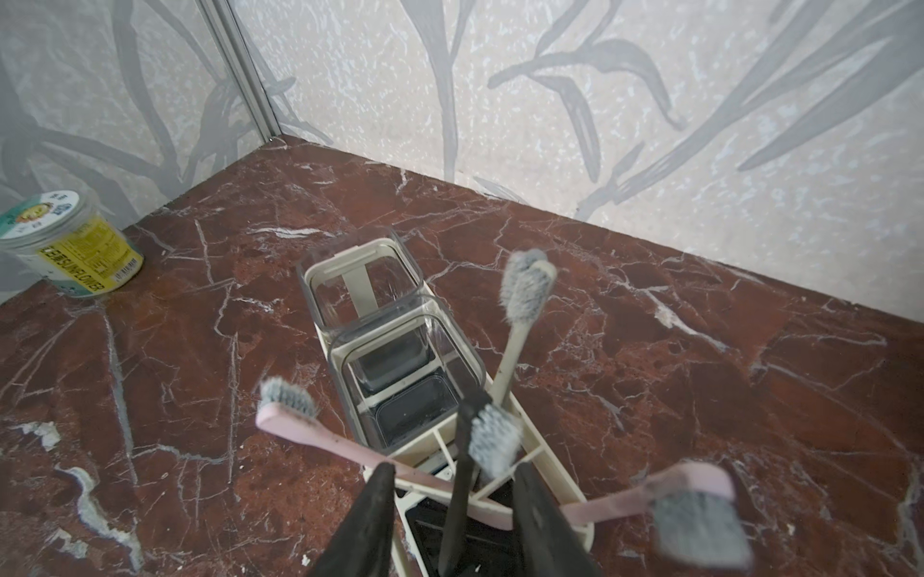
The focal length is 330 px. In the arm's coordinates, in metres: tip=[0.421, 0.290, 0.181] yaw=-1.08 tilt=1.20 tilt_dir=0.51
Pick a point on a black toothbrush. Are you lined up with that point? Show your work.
Black toothbrush: at (463, 494)
Where the gripper would land, going straight down: (454, 482)
Gap right in the picture ≈ 0.003 m
Gap up in the picture ≈ -0.004 m
Picture right, in the arm's axes = (cos(yaw), sin(yaw)) = (cos(-1.08), sin(-1.08)) = (0.471, -0.882)
Picture up, in the arm's axes = (-sin(yaw), cos(yaw)) = (0.882, 0.471)
Move = gap right × picture right + gap up × picture up = 0.003 × (0.471, -0.882) + (-0.004) × (0.882, 0.471) = (-0.002, -0.005) m
New position = tip + move = (0.421, 0.290) + (-0.002, -0.005) = (0.419, 0.285) m
Length of the move = √((-0.002)² + (-0.005)²) = 0.005 m
Lined up (within 0.02 m)? 0.005 < 0.02, so yes
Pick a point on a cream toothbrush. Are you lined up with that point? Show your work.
Cream toothbrush: at (518, 344)
Where the gripper would land, going straight down: (454, 482)
Gap right in the picture ≈ 0.026 m
Gap up in the picture ≈ 0.047 m
Picture right, in the arm's axes = (cos(yaw), sin(yaw)) = (cos(-1.08), sin(-1.08)) = (0.471, -0.882)
Picture up, in the arm's axes = (-sin(yaw), cos(yaw)) = (0.882, 0.471)
Move = gap right × picture right + gap up × picture up = 0.026 × (0.471, -0.882) + 0.047 × (0.882, 0.471) = (0.054, -0.001) m
New position = tip + move = (0.421, 0.290) + (0.054, -0.001) = (0.475, 0.289) m
Length of the move = √(0.054² + (-0.001)²) = 0.054 m
Lined up (within 0.02 m)? 0.054 ≥ 0.02, so no
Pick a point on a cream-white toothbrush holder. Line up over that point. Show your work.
Cream-white toothbrush holder: at (350, 263)
Where the gripper would land, going straight down: (454, 482)
Gap right in the picture ≈ -0.089 m
Gap up in the picture ≈ 0.167 m
Picture right, in the arm's axes = (cos(yaw), sin(yaw)) = (cos(-1.08), sin(-1.08)) = (0.471, -0.882)
Picture up, in the arm's axes = (-sin(yaw), cos(yaw)) = (0.882, 0.471)
Move = gap right × picture right + gap up × picture up = -0.089 × (0.471, -0.882) + 0.167 × (0.882, 0.471) = (0.105, 0.157) m
New position = tip + move = (0.421, 0.290) + (0.105, 0.157) = (0.526, 0.447) m
Length of the move = √(0.105² + 0.157²) = 0.189 m
Lined up before the move (within 0.02 m)? 0.189 ≥ 0.02, so no
